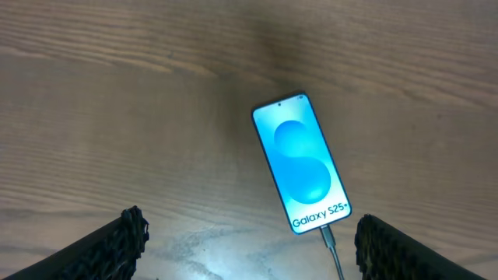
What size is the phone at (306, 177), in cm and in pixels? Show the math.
Physical size ≈ 15.6 cm
Opposite edges: (278, 99), (323, 224)
Apparent size = sqrt((323 - 278)^2 + (224 - 99)^2) = 133 px
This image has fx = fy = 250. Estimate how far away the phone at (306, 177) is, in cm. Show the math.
Depth = focal length * physical size / apparent size = 250 * 15.6 / 133 = 29.3 cm
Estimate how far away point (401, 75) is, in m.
0.328
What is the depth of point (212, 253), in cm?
29.2
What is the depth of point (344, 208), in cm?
29.4
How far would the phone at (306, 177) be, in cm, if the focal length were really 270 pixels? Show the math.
Depth = focal length * physical size / apparent size = 270 * 15.6 / 133 = 31.7 cm
